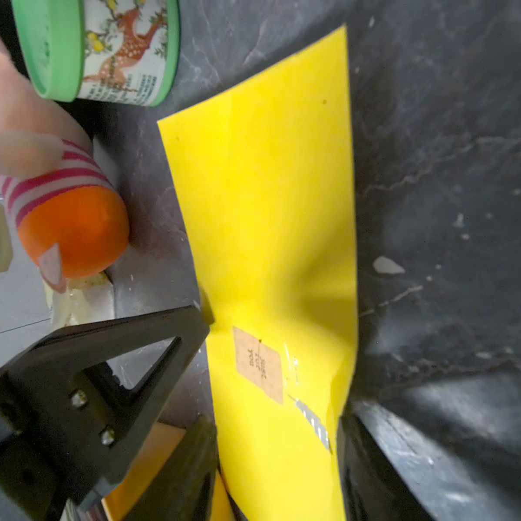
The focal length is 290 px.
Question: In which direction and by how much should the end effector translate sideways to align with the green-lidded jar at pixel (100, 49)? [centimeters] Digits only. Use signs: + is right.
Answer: -7.6

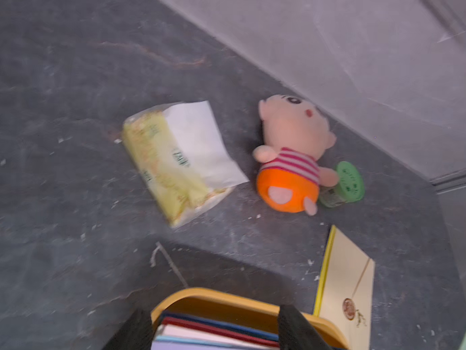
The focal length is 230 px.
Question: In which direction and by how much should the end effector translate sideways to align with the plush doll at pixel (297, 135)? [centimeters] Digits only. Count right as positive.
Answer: +11.8

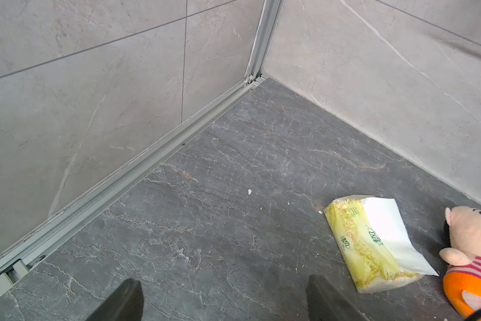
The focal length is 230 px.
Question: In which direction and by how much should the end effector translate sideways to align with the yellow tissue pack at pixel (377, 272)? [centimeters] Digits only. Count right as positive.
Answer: +21.1

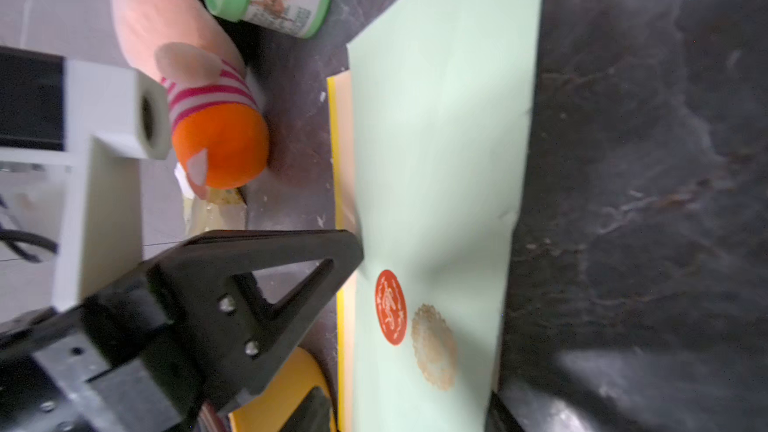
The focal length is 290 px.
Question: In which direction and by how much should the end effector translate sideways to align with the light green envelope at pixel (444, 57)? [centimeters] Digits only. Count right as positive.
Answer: +1.3

